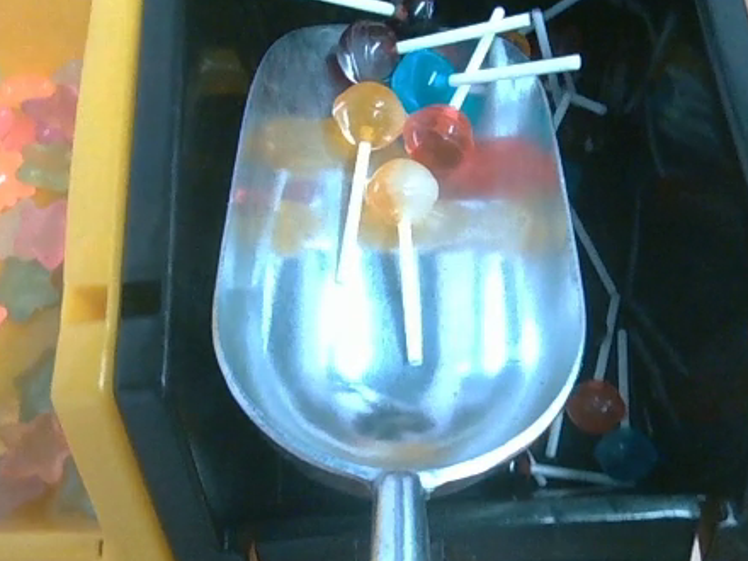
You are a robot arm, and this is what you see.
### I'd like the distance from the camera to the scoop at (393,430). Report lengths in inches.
around 4.0 in

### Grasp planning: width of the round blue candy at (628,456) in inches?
around 0.5 in

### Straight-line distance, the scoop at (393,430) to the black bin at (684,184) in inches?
around 3.5 in

